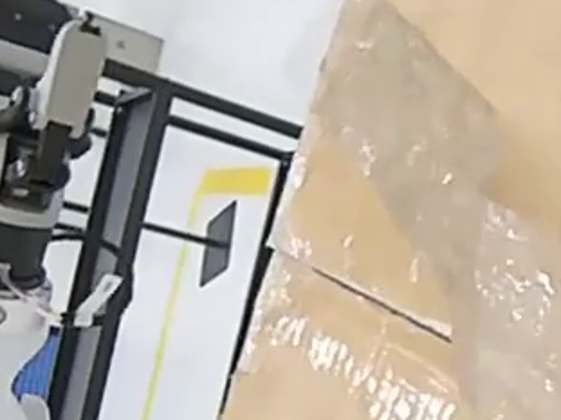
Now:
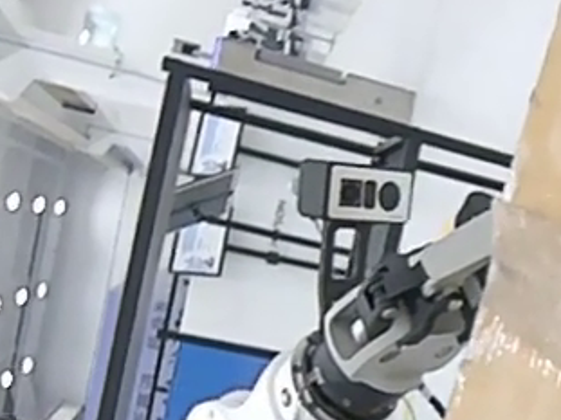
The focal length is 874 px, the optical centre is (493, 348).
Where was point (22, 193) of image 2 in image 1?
out of view
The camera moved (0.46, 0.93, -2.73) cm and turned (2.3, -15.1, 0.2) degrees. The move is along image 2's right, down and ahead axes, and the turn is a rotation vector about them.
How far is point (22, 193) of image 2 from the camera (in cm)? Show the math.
Same point in image 1: out of view, so can't triangulate
Estimated depth: about 603.9 cm
